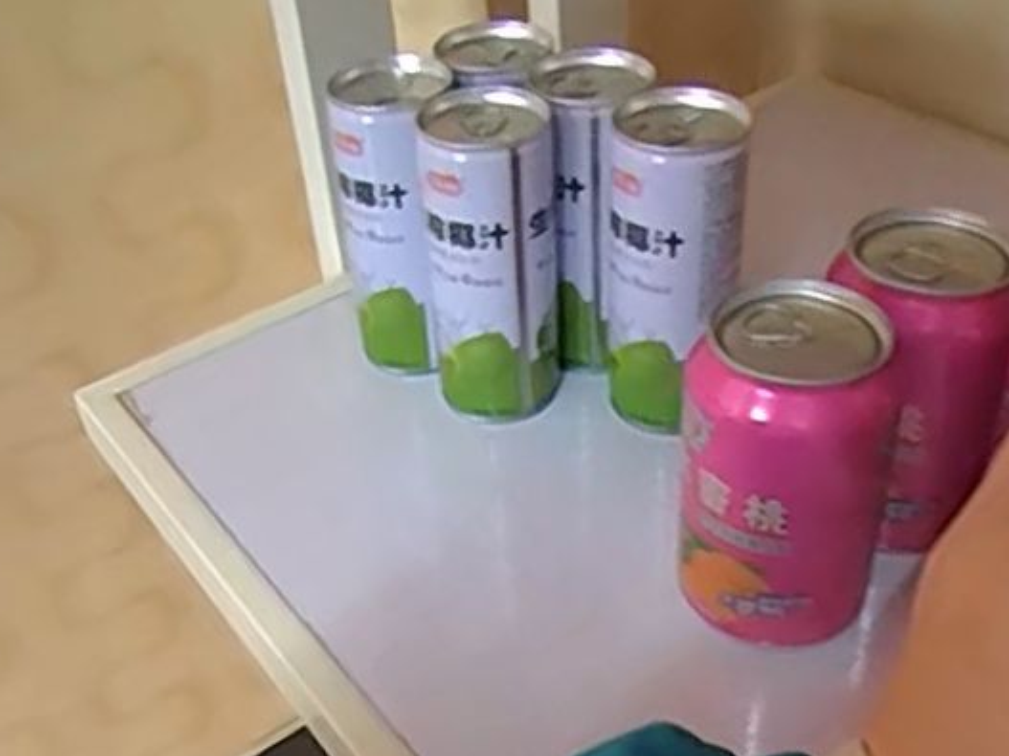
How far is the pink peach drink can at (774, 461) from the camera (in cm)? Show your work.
Edge pixels: (793, 279), (784, 645)
Physical span ≈ 11.7 cm
Span in pixels = sqrt((793 - 784)^2 + (645 - 279)^2) = 366 px
Focal length ≈ 1190 px
Distance = focal length * physical span / span in pixels = 1190 * 11.7 / 366 = 38.0 cm
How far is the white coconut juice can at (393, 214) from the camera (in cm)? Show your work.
Edge pixels: (398, 53), (376, 367)
Physical span ≈ 13.2 cm
Span in pixels = sqrt((398 - 376)^2 + (367 - 53)^2) = 315 px
Distance = focal length * physical span / span in pixels = 1190 * 13.2 / 315 = 49.9 cm
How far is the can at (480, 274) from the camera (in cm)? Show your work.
Edge pixels: (482, 85), (495, 418)
Physical span ≈ 13.5 cm
Span in pixels = sqrt((495 - 482)^2 + (418 - 85)^2) = 333 px
Distance = focal length * physical span / span in pixels = 1190 * 13.5 / 333 = 48.2 cm
